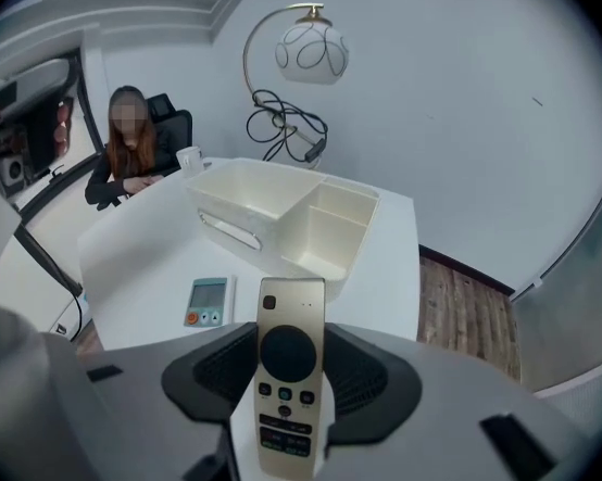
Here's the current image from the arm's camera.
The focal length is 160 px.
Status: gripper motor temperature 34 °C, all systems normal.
Query: Okay, the spot at (159, 337) versus the gold remote control @ (290, 343): which one's closer to the camera?
Result: It's the gold remote control @ (290, 343).
Query: The gold remote control @ (290, 343) and the spot at (159, 337): distance (m)?
Result: It's about 0.179 meters.
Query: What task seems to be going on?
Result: The gripper seems to be picking up or placing a remote control near a white organizer on a table.
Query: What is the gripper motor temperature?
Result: 34 °C
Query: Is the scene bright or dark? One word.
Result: Bright
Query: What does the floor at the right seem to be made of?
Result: Wood or wood-look planks
